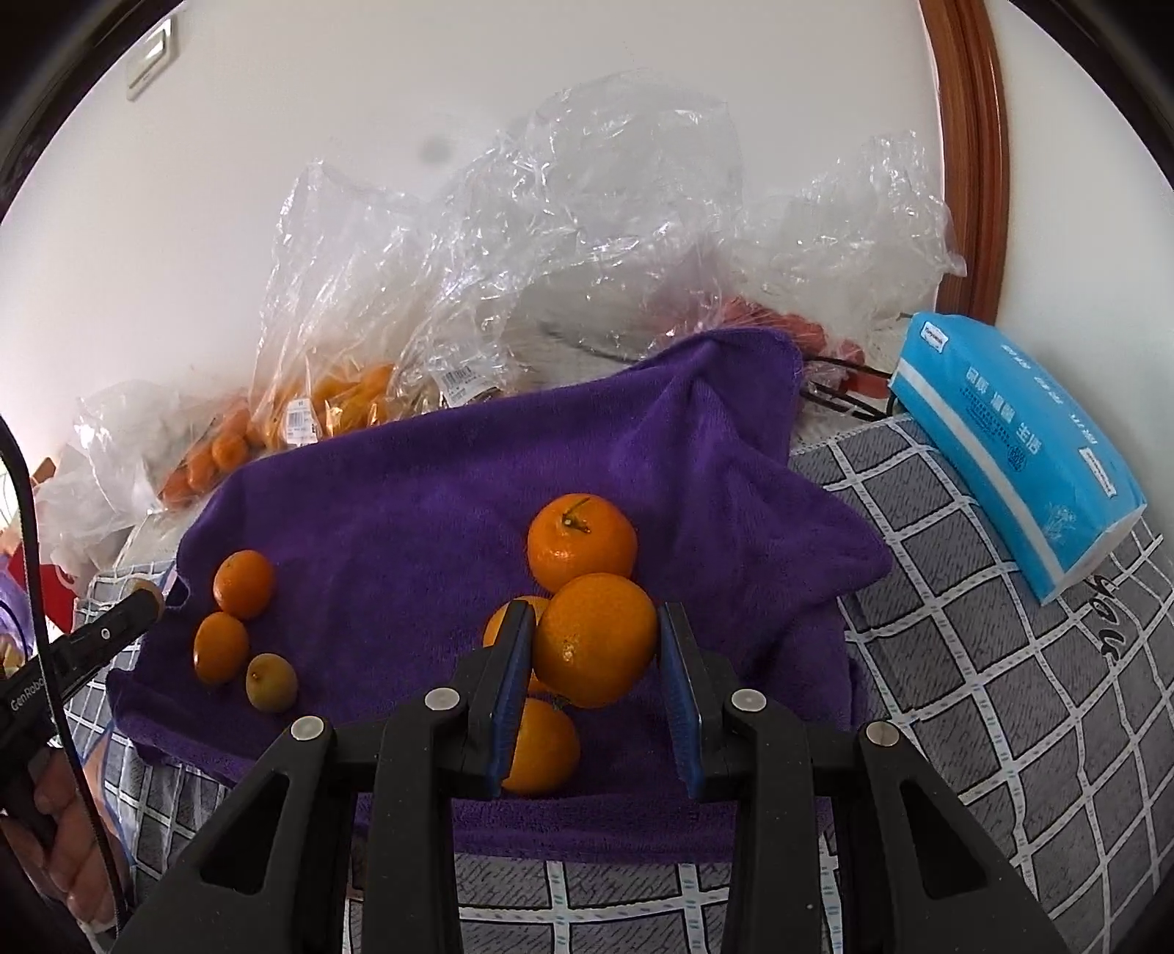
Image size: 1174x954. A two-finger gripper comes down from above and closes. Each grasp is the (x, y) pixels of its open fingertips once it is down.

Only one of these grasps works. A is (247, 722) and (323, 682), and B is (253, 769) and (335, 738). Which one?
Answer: A

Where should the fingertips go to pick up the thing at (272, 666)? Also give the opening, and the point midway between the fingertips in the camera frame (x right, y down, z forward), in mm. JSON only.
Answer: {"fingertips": [[283, 643], [283, 746]], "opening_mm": 56, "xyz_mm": [-142, 87, 155]}

